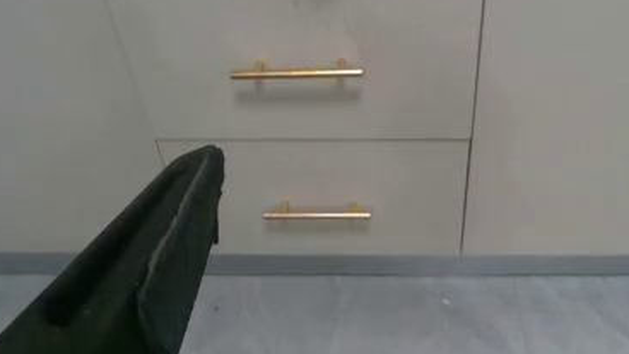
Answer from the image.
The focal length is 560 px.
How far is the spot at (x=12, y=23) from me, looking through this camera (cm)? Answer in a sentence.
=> The camera is separated from the spot at (x=12, y=23) by 66.7 cm.
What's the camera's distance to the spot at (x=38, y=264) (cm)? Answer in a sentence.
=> In camera coordinates, the spot at (x=38, y=264) has a depth of 99.6 cm.
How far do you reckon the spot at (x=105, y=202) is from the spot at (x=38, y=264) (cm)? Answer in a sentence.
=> The straight-line distance between the spot at (x=105, y=202) and the spot at (x=38, y=264) is 22.1 cm.
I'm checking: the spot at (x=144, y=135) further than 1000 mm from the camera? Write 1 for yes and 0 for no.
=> 0
